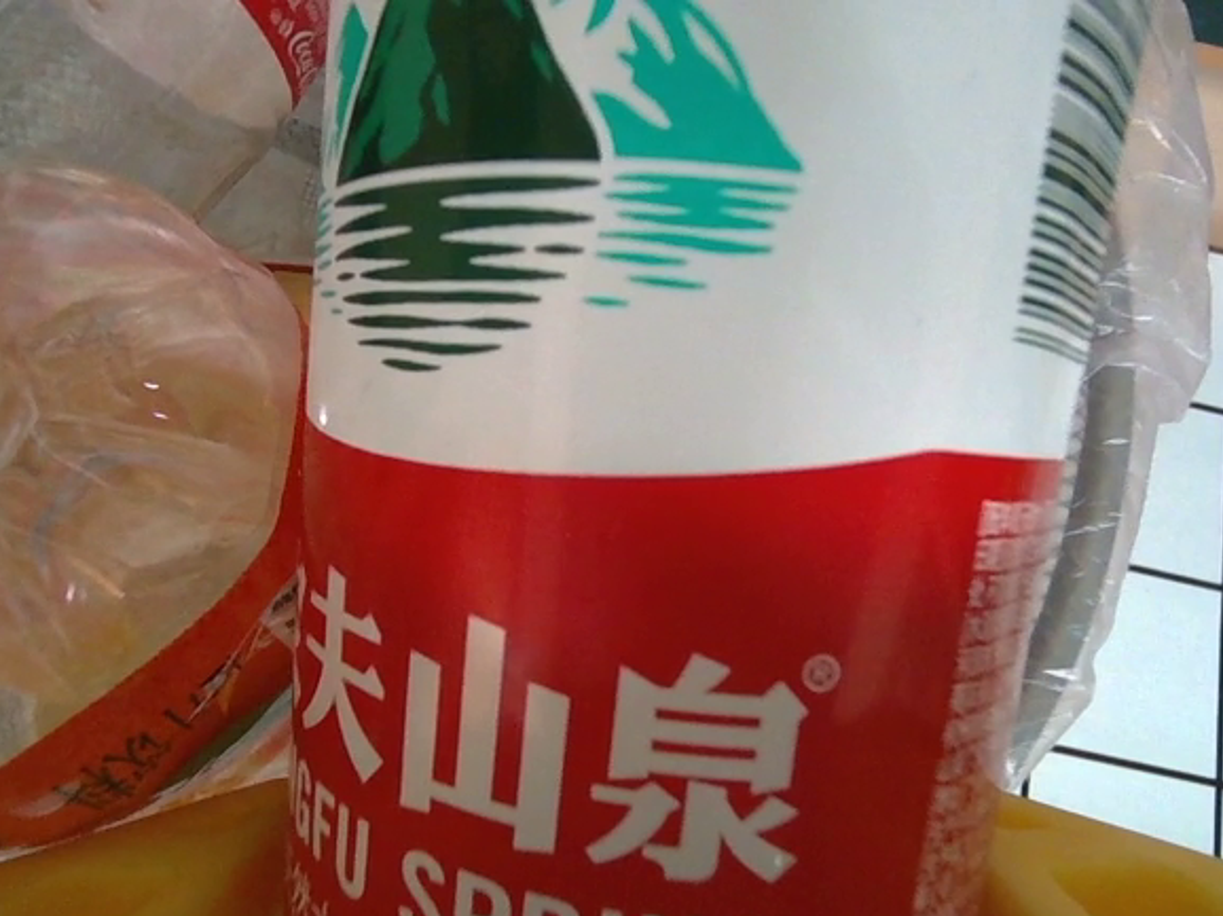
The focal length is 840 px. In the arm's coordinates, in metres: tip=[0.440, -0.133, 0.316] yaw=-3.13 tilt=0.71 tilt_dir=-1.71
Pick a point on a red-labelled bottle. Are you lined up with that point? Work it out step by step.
Red-labelled bottle: at (640, 701)
Where the gripper would land if it went straight down: (605, 817)
Offset right in the image ≈ -0.004 m
Offset up in the image ≈ 0.012 m
Image right, in the arm's axes = (cos(yaw), sin(yaw)) = (cos(-3.13), sin(-3.13)) = (-1.000, -0.012)
Image up, in the arm's axes = (-sin(yaw), cos(yaw)) = (0.012, -1.000)
Move = offset right × image right + offset up × image up = -0.004 × (-1.000, -0.012) + 0.012 × (0.012, -1.000) = (0.004, -0.012) m
New position = tip + move = (0.440, -0.133) + (0.004, -0.012) = (0.444, -0.145) m
Length of the move = √(0.004² + (-0.012)²) = 0.013 m
Lined up (within 0.02 m)? 0.013 < 0.02, so yes
